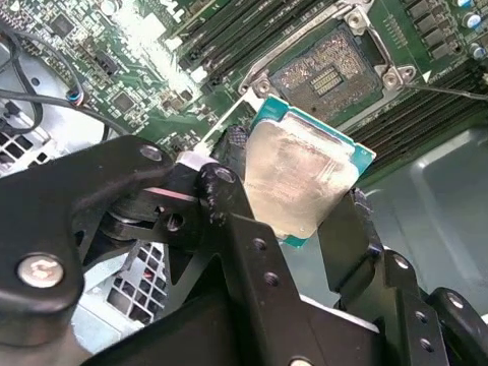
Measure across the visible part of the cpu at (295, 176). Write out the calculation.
Actual size ≈ 4.0 cm
Endpoints: (245, 147), (338, 201)
Size in the image = sqrt((338 - 245)^2 + (201 - 147)^2) = 108 px
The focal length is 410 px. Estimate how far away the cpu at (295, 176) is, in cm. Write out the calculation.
Depth = focal length * actual size / size in the image = 410 * 4.0 / 108 = 15.2 cm
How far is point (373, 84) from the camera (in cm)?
27.0
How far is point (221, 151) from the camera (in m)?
0.142
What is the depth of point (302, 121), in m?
0.136
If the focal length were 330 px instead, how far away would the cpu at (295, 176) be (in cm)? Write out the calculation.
Depth = focal length * actual size / size in the image = 330 * 4.0 / 108 = 12.2 cm
